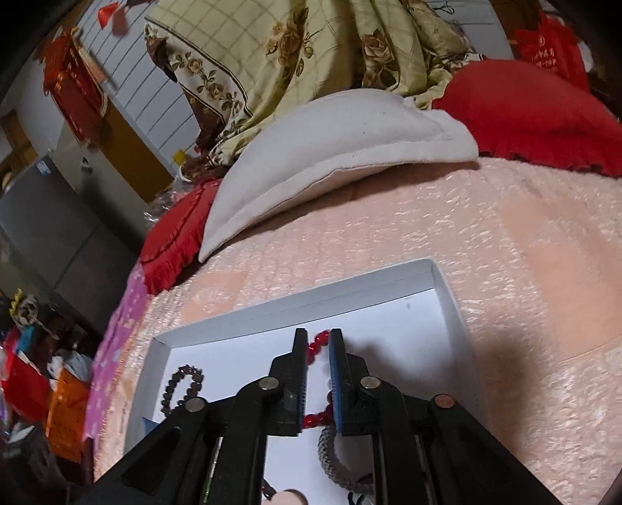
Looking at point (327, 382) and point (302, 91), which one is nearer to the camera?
point (327, 382)

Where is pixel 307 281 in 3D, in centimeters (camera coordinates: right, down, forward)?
(-0.6, 0.5, 23.1)

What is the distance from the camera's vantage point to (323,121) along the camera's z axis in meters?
0.252

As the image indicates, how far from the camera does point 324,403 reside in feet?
0.473

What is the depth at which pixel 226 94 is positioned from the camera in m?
0.688

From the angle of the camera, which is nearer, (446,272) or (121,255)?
(446,272)

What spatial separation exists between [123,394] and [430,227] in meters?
0.526

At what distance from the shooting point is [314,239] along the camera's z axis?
26.8 cm

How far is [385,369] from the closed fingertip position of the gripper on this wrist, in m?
0.052

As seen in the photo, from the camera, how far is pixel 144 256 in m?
0.439

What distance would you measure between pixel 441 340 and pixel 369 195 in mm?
193

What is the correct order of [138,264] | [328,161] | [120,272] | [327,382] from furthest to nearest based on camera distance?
[120,272] → [138,264] → [328,161] → [327,382]

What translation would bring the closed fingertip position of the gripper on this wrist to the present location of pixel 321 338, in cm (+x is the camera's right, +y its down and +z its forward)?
(0.5, 0.9, 4.3)

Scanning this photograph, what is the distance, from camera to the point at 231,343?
0.225 meters

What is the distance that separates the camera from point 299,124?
0.275 m

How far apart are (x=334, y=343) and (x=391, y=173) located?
251 mm

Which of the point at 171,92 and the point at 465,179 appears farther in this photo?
the point at 171,92

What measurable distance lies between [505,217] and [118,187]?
5.986ft

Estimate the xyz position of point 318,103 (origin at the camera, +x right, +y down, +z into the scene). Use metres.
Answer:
(0.007, -0.254, 0.288)

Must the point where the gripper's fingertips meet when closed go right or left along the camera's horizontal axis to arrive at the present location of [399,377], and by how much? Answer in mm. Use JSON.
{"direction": "right", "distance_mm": 52}

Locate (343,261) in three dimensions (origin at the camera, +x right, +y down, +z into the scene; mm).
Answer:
(29, -14, 223)

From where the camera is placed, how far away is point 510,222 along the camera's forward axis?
14.5cm

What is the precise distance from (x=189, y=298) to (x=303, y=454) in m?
0.286

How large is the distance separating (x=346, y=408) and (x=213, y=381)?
18.7cm

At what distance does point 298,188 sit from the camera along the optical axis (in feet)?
0.883

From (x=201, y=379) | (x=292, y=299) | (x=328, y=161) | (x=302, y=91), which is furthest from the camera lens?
(x=302, y=91)

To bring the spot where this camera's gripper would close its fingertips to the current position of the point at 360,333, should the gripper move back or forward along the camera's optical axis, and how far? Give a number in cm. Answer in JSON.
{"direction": "forward", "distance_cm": 3.6}
